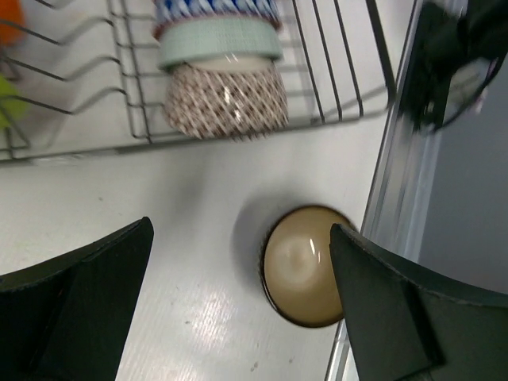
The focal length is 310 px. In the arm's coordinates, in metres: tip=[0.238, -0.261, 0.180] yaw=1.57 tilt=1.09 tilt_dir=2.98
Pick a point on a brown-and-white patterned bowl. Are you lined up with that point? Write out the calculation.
Brown-and-white patterned bowl: at (210, 103)
Going straight down, the gripper lands at: (196, 239)
Error right in the image ≈ -0.006 m, after correcting for the viewing angle (in raw pixels, the point is right of the landing spot)
Error up in the image ≈ 0.098 m
Image right, in the arm's axes = (cos(yaw), sin(yaw)) = (cos(1.57), sin(1.57)) = (0.001, 1.000)
Image up, in the arm's axes = (-sin(yaw), cos(yaw)) = (-1.000, 0.001)
Move = error right × image right + error up × image up = -0.006 × (0.001, 1.000) + 0.098 × (-1.000, 0.001) = (-0.098, -0.006) m
Target = tip + move = (0.238, -0.261) + (-0.098, -0.006) = (0.140, -0.267) m
Distance to move = √((-0.098)² + (-0.006)²) = 0.098 m
Lined up (within 0.02 m)? 0.098 ≥ 0.02, so no
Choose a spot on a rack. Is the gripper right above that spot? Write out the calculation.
Rack: at (99, 107)
Going straight down, the gripper lands at: (196, 239)
Error right in the image ≈ -0.100 m
Error up in the image ≈ 0.123 m
Image right, in the arm's axes = (cos(yaw), sin(yaw)) = (cos(1.57), sin(1.57)) = (0.001, 1.000)
Image up, in the arm's axes = (-sin(yaw), cos(yaw)) = (-1.000, 0.001)
Move = error right × image right + error up × image up = -0.100 × (0.001, 1.000) + 0.123 × (-1.000, 0.001) = (-0.123, -0.100) m
Target = tip + move = (0.238, -0.261) + (-0.123, -0.100) = (0.115, -0.361) m
Distance to move = √((-0.123)² + (-0.100)²) = 0.159 m
Lined up (within 0.02 m)? 0.159 ≥ 0.02, so no
